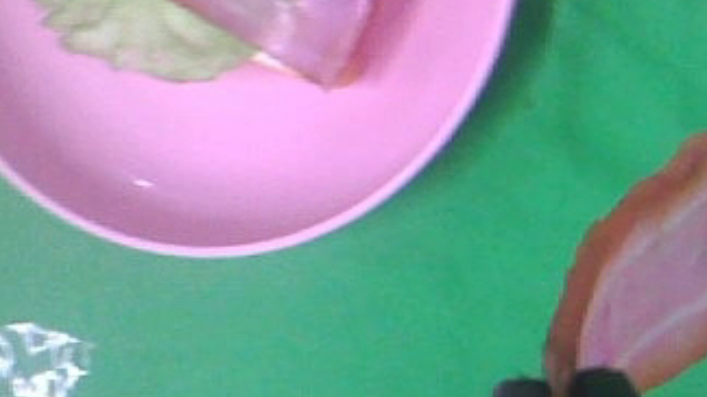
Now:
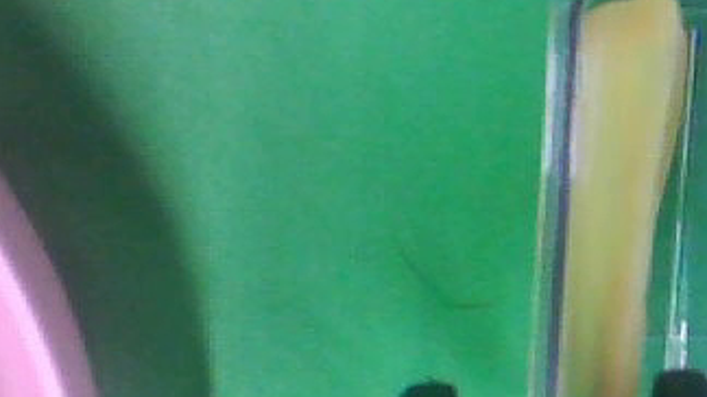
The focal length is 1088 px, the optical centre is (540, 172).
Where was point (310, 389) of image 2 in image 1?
out of view
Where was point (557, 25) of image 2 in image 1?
out of view
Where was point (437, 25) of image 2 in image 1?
out of view
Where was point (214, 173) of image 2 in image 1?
out of view
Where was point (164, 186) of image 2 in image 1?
out of view
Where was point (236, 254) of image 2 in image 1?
out of view
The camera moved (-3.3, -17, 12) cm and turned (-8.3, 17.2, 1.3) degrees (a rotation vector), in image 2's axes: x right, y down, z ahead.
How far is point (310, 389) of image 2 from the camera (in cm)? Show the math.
Match in image 1: out of view, so can't triangulate
Estimated depth ~ 19.4 cm
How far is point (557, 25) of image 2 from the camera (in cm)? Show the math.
Match in image 1: out of view, so can't triangulate
Estimated depth ~ 18.7 cm
